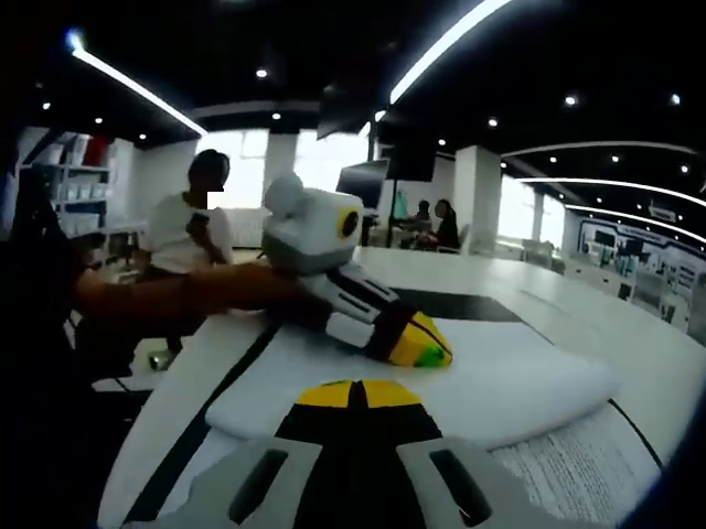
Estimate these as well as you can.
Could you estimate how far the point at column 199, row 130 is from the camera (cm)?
about 316.2 centimeters

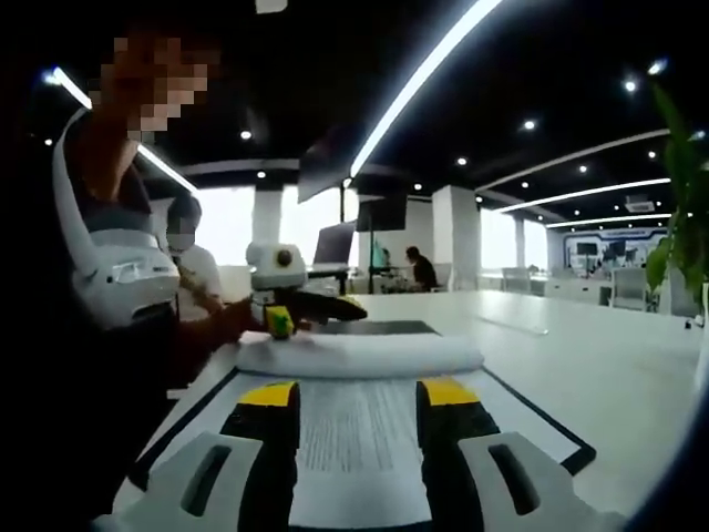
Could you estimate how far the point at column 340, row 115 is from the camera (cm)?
about 259.8 centimeters

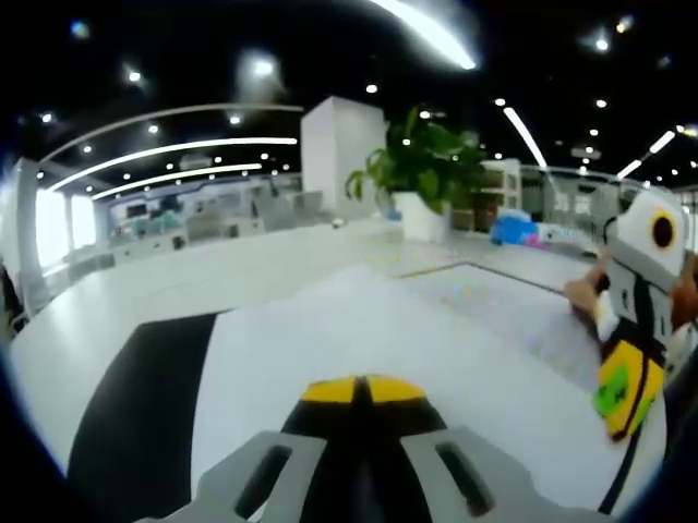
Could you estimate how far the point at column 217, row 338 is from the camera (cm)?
about 17.9 centimeters

